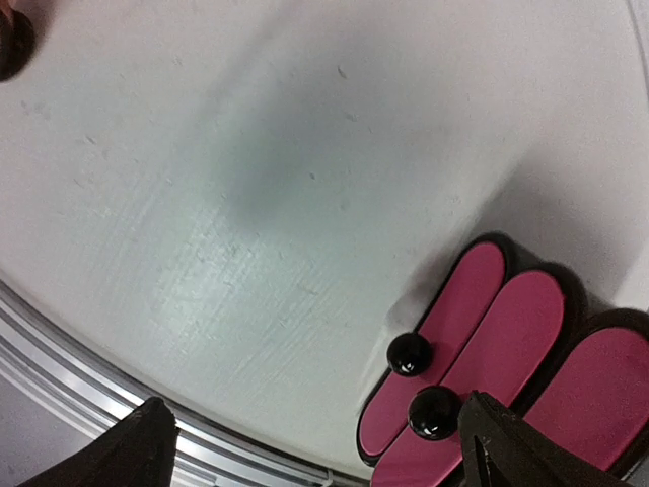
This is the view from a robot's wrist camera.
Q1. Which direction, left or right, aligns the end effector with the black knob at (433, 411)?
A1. Looks like right.

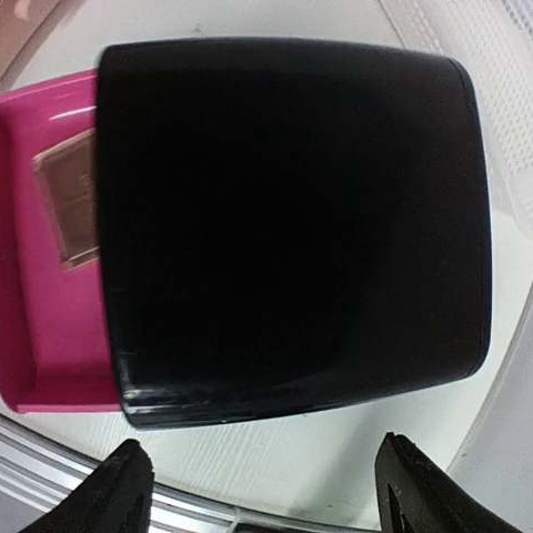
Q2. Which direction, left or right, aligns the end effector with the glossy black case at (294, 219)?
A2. Looks like right.

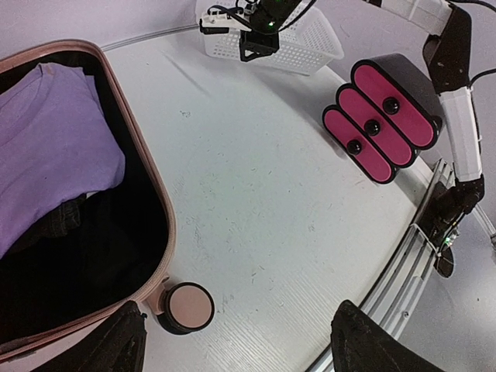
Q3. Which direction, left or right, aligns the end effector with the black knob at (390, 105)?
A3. Looks like right.

